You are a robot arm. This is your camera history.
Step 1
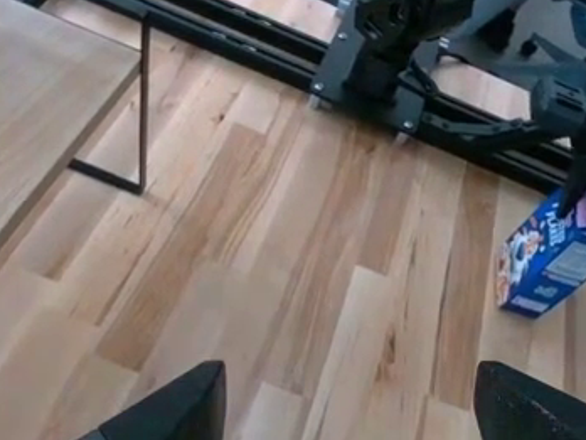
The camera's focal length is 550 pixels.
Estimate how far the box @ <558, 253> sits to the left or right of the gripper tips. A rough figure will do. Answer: The left/right gap between the gripper fingers and the box @ <558, 253> measures 198 mm to the right.
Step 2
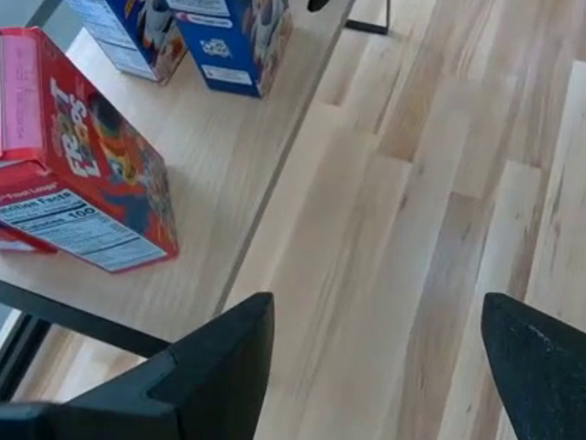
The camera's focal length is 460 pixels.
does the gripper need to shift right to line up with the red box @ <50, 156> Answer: No.
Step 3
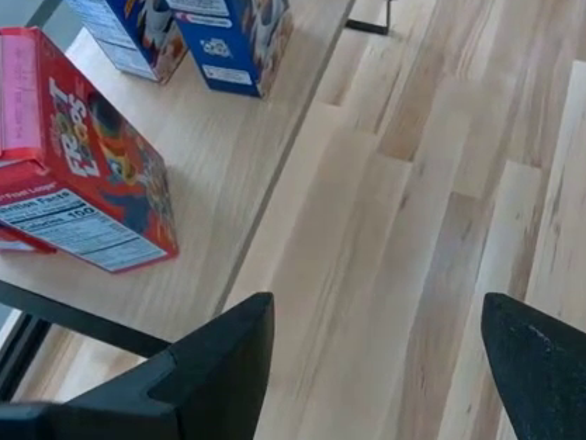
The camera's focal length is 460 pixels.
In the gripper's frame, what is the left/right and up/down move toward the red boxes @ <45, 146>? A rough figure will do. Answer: The alignment correction needed for the red boxes @ <45, 146> in the gripper frame is 125 mm to the left and 28 mm up.
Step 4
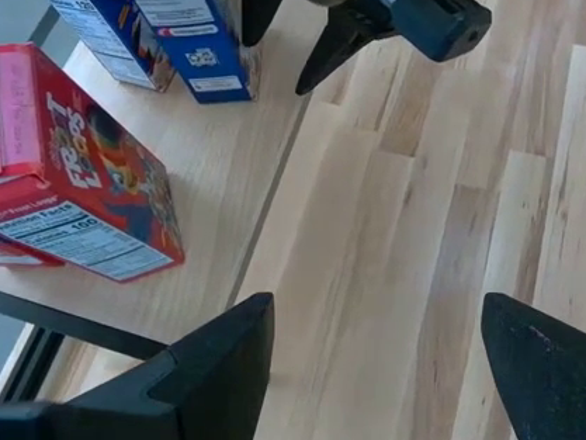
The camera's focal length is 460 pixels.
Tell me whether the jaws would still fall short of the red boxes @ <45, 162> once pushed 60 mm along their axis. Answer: Yes.
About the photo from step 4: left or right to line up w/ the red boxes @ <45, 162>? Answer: Relative to my fingers, the red boxes @ <45, 162> are on my left.
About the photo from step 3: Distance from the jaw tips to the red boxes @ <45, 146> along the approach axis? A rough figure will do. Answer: The axial distance from the jaws to the red boxes @ <45, 146> is 79 mm.
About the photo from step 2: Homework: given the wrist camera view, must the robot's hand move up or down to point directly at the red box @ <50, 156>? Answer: In the wrist camera frame, the gripper points at the red box @ <50, 156> by going up.
